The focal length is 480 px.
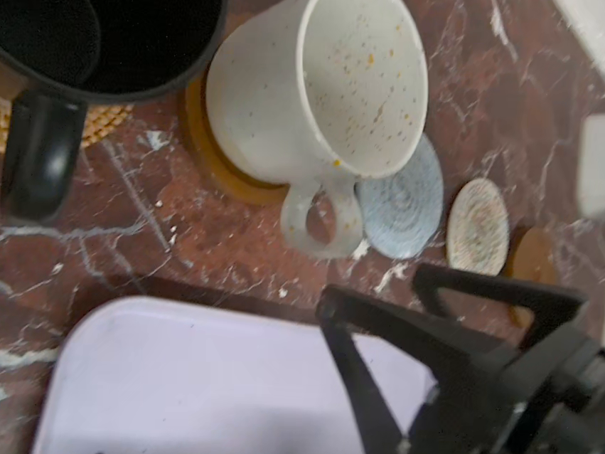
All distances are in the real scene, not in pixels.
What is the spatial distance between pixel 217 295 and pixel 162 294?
0.114 feet

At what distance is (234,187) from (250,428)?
14.3 cm

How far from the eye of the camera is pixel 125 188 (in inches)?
10.12

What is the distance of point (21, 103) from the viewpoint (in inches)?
5.90

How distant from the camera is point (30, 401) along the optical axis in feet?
0.759

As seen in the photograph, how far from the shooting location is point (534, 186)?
555 mm

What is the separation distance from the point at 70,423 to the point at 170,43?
175 millimetres

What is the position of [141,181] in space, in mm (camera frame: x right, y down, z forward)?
(-86, -23, 262)

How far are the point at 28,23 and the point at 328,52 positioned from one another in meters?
0.153

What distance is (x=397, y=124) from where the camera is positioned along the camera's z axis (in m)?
0.260

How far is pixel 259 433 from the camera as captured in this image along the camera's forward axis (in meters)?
0.312

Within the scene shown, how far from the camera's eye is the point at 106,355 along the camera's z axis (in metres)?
0.249

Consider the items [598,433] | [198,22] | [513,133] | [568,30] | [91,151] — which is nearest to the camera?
[598,433]

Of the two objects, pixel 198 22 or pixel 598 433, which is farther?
pixel 198 22

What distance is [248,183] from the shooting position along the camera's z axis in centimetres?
29.2

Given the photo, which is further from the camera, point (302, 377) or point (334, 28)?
point (302, 377)

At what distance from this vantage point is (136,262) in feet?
0.858

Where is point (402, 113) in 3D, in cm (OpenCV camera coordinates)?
(5.5, -5.8, 26.0)

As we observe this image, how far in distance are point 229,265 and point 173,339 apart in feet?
0.171

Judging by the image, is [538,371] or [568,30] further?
[568,30]

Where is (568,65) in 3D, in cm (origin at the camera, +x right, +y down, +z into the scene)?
(34.9, -19.8, 60.8)

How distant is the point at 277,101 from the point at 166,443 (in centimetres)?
18.7

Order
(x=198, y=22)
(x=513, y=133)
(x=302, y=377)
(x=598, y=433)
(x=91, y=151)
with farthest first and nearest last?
(x=513, y=133) > (x=302, y=377) > (x=91, y=151) > (x=198, y=22) > (x=598, y=433)
